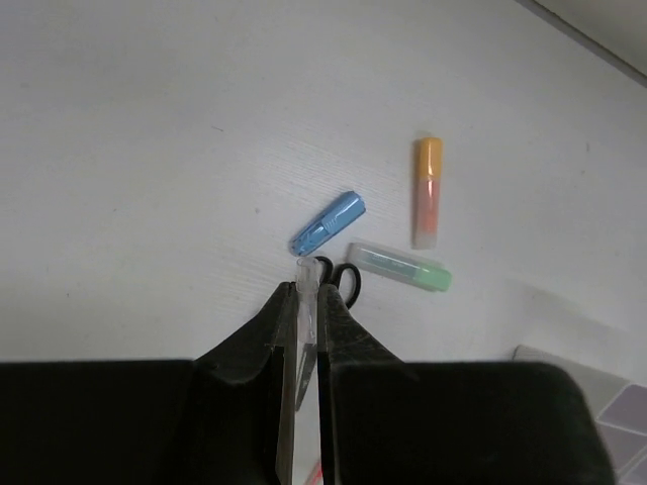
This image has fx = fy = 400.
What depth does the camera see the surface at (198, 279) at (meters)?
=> It's 0.363 meters away.
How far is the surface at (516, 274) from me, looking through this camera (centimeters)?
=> It's 47.9 centimeters away.
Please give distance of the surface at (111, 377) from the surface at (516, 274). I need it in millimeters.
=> The distance is about 511 millimeters.
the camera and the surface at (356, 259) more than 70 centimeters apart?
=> No
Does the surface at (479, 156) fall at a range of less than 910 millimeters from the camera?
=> Yes
